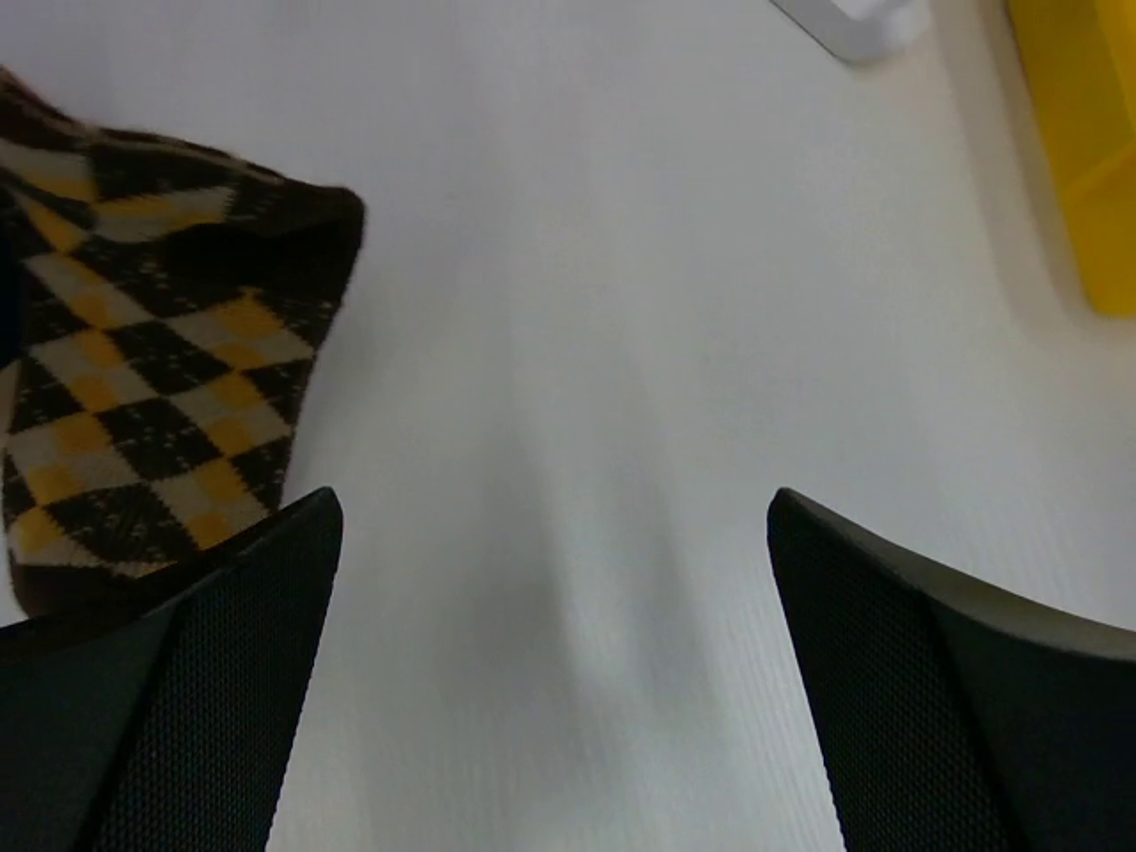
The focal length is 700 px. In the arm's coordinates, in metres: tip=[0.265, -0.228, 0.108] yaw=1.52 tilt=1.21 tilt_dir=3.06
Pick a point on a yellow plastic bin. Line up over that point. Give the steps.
Yellow plastic bin: at (1078, 43)
Spot straight below the gripper: (534, 572)
Offset right in the image ≈ 0.219 m
Offset up in the image ≈ 0.210 m
Image right, in the arm's axes = (cos(yaw), sin(yaw)) = (cos(1.52), sin(1.52)) = (0.051, 0.999)
Image up, in the arm's axes = (-sin(yaw), cos(yaw)) = (-0.999, 0.051)
Move = offset right × image right + offset up × image up = 0.219 × (0.051, 0.999) + 0.210 × (-0.999, 0.051) = (-0.199, 0.229) m
Goal = tip + move = (0.265, -0.228) + (-0.199, 0.229) = (0.066, 0.001) m
Distance to move = √((-0.199)² + 0.229²) = 0.303 m
Lined up to begin with (within 0.02 m)? 0.303 ≥ 0.02, so no
